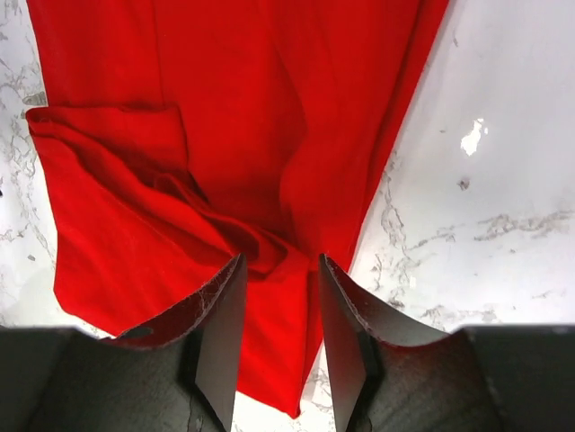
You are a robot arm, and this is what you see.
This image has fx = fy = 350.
Comparing how far pixel column 78, row 274 and pixel column 408, row 230 are from the camera, the nearer is pixel column 408, row 230.
From the camera's viewpoint, the closer of pixel column 338, row 108 and pixel column 258, row 291 is pixel column 338, row 108.
The camera sees pixel column 173, row 74 at a depth of 18.1 centimeters.
The picture puts pixel column 274, row 195 at a depth of 18.5 centimeters.
